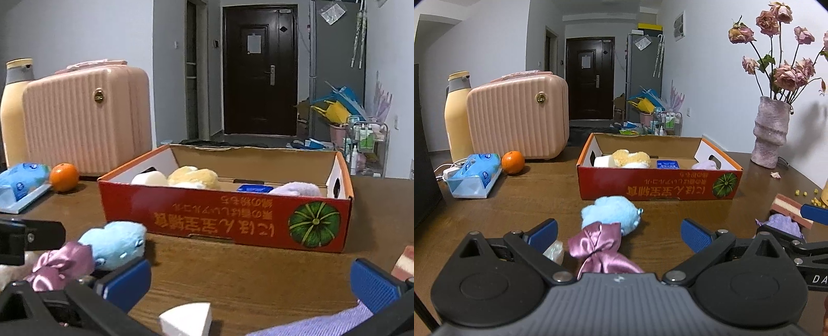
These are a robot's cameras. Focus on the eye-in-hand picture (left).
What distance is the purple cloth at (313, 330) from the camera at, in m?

0.186

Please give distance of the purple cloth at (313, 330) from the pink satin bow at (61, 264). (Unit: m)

0.230

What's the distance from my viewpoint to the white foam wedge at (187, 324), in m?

0.214

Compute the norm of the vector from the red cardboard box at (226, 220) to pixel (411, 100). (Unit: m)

1.473

